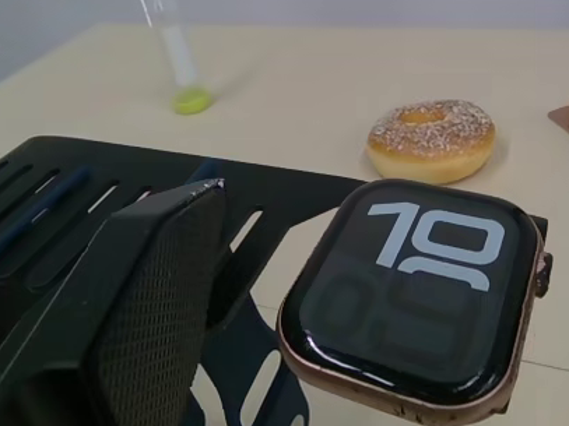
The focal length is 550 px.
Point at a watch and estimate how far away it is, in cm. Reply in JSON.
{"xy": [404, 314], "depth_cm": 9.1}
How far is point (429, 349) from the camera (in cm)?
8.6
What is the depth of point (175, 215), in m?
0.079
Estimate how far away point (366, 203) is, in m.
0.113
